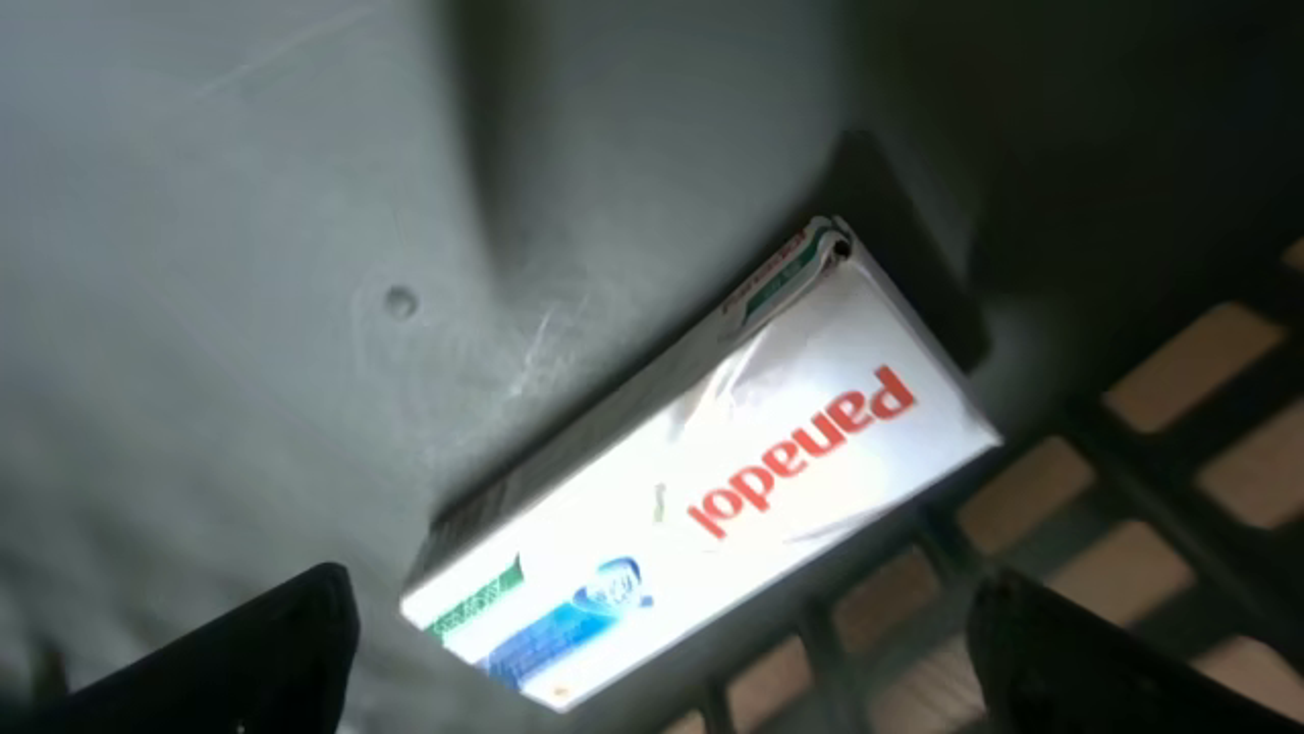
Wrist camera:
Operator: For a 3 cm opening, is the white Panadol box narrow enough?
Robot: nope
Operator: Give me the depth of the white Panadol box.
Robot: I'd say 13.0 cm.
